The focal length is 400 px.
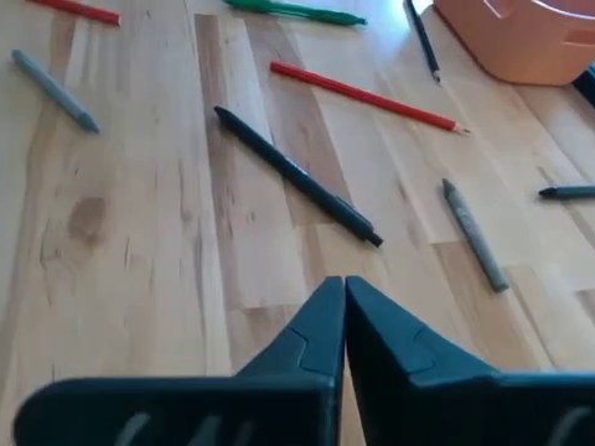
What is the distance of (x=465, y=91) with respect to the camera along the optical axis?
0.38 metres

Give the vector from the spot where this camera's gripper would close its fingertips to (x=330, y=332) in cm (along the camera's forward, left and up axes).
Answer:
(-3.7, 0.8, -0.1)

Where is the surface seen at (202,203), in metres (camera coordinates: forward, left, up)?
(0.232, 0.054, 0.011)

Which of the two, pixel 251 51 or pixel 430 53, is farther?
pixel 430 53

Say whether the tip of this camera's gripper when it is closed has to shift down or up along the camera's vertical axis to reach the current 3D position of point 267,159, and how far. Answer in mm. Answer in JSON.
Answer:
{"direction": "up", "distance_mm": 60}

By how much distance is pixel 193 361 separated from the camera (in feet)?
0.59

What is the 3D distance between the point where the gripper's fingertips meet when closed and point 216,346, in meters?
0.10

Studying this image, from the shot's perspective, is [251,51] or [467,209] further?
[251,51]

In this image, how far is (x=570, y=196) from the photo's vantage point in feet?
1.01

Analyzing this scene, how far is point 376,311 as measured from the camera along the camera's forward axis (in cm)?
8.2

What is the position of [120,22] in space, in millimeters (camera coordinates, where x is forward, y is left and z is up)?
(319, 139, 157)

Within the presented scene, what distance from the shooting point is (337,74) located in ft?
1.12

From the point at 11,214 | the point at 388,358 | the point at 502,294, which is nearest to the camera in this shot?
the point at 388,358

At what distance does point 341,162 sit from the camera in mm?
278

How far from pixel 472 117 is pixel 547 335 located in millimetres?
201

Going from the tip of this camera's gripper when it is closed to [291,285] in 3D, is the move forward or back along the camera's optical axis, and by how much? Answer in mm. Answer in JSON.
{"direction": "forward", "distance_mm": 104}

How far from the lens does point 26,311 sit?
0.581 feet

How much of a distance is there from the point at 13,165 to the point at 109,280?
0.299 ft

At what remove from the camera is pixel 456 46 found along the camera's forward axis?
425 mm

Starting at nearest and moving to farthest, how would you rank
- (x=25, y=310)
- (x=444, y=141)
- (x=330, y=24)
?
(x=25, y=310) → (x=444, y=141) → (x=330, y=24)

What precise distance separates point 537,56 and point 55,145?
40.9 centimetres

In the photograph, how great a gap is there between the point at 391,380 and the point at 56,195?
0.21m

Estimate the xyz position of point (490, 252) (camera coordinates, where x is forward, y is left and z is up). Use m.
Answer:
(0.252, -0.123, -0.019)

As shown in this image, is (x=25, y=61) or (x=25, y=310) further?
(x=25, y=61)

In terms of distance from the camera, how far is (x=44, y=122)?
24.2 centimetres

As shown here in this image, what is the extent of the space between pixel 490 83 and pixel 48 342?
1.369ft

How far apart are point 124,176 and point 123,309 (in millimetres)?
82
